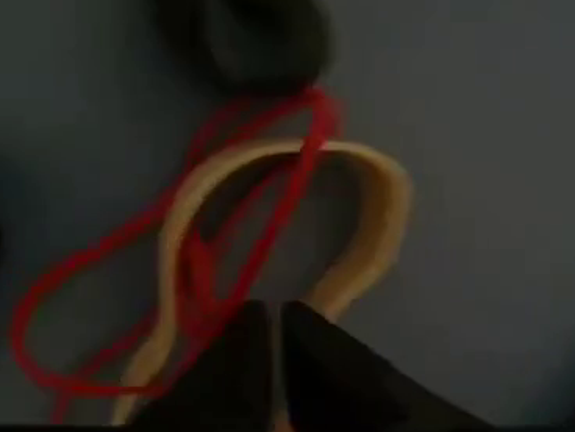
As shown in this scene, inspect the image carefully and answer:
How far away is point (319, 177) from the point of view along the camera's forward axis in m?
0.128

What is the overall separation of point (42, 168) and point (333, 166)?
0.224 ft

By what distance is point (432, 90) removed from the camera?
135 millimetres

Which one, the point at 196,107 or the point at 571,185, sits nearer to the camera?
the point at 196,107

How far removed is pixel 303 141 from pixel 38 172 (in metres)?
0.059

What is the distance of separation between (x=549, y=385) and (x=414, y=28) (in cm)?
11.1

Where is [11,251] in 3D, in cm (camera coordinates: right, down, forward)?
(-6.2, 0.8, 10.7)

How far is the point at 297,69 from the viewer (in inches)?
4.35

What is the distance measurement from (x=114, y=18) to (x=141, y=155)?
0.030 meters

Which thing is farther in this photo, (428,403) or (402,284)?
(402,284)

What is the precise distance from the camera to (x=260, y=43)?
0.108 metres

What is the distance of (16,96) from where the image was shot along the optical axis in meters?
0.104

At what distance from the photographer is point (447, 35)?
5.29 inches

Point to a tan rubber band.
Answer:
(358, 207)

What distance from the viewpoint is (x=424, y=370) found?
0.474 feet

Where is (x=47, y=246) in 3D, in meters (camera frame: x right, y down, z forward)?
(-0.054, 0.007, 0.109)

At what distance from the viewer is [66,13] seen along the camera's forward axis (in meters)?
0.105
